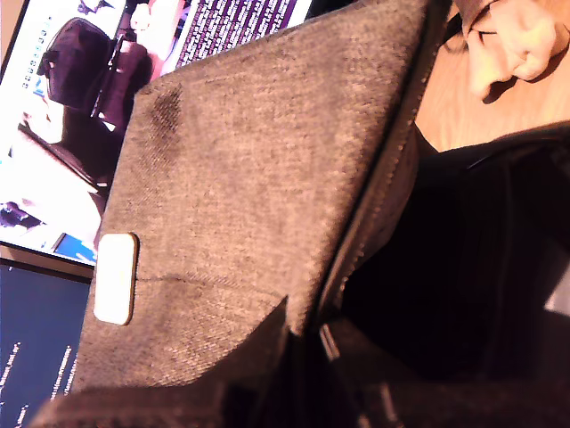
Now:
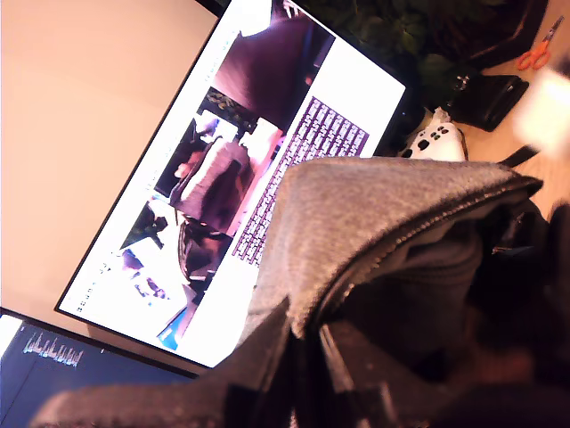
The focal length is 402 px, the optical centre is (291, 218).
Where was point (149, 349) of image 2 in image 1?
[61, 263]
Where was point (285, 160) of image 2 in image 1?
[193, 38]
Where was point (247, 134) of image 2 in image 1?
[142, 6]
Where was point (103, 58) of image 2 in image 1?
out of view
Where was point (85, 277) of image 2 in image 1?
out of view
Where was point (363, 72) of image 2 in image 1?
out of view
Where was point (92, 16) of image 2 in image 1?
out of view
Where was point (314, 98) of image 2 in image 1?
out of view
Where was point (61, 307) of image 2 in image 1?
out of view
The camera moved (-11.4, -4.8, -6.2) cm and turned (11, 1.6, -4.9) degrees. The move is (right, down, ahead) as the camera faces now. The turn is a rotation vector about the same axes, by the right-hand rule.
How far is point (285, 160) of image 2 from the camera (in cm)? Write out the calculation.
Same point in image 1: (193, 38)
Lens distortion: small
Without the rotation = (193, 38) rotated by (-11, -1.6, 4.9) degrees = (199, 116)
Parallax in x = 199 - 285 = -86 px
Pixels from centre = 199 - 291 = -92 px
Depth = (focal length · move right - pixels from centre · move ahead) / parallax = (402 · (-11.4) - (-92) · (-6.2)) / (-86) = (-4582.8 - 570.4) / (-86) = -5153.2 / (-86) = 59.9 cm
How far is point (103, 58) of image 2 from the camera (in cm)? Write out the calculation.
Same point in image 1: out of view, so can't triangulate
Estimated depth ≈ 58.9 cm
